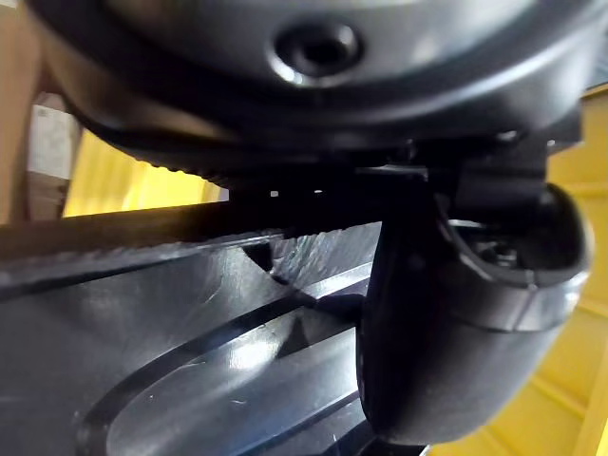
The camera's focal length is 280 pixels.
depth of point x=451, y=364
59 mm
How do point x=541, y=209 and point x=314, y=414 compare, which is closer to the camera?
point x=541, y=209
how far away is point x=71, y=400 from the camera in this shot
68 mm
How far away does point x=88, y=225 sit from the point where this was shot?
63 mm
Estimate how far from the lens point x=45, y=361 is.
62 mm
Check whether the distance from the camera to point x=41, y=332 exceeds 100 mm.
no
